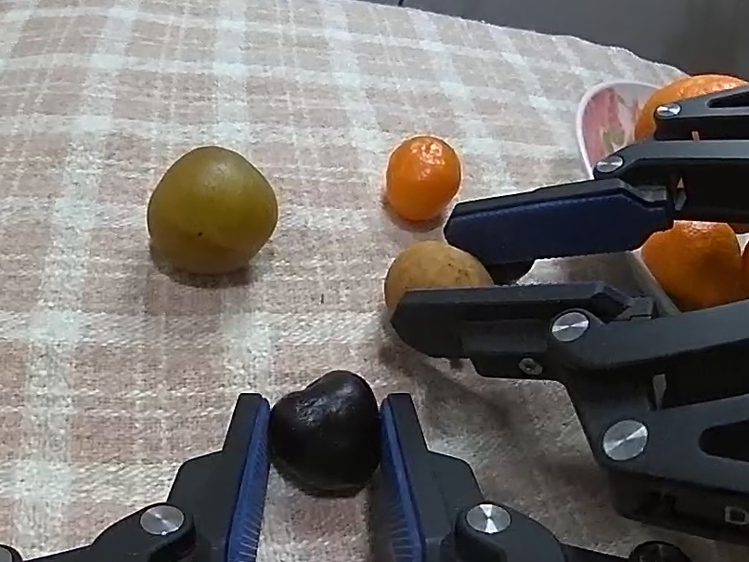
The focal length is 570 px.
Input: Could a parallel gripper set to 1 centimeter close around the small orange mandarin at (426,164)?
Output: No.
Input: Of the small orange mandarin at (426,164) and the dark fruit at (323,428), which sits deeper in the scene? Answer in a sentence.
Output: The small orange mandarin is further away.
